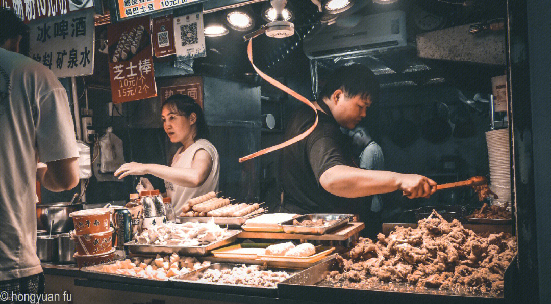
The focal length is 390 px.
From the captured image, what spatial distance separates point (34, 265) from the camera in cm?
222

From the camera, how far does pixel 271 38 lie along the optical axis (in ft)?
14.2

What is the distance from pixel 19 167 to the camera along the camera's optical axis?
223 cm

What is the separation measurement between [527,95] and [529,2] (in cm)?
47

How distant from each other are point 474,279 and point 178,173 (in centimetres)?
335

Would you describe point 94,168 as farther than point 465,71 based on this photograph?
Yes

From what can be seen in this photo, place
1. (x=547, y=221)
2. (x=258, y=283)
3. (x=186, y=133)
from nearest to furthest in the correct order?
(x=547, y=221)
(x=258, y=283)
(x=186, y=133)

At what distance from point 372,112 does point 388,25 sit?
0.83 m

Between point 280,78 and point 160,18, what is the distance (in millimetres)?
1399

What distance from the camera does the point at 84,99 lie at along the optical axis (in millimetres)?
5051

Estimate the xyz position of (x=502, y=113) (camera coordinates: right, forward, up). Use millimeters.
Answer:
(1966, 3400, 335)

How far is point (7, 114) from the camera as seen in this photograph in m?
2.21

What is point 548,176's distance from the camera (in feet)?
6.25

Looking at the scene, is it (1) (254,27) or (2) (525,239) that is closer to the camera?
(2) (525,239)

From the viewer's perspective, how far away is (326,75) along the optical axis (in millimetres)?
4078

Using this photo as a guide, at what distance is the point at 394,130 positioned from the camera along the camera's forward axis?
12.6ft

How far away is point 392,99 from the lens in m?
3.81

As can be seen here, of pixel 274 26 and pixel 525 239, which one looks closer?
pixel 525 239

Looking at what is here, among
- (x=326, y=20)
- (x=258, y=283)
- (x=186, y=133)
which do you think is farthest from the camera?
(x=186, y=133)

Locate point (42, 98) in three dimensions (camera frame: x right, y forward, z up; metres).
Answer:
(-1.36, 2.29, 0.31)

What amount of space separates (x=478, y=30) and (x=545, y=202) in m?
1.98

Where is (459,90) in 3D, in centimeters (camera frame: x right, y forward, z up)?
(165, 354, 56)

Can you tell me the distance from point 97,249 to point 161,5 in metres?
2.29
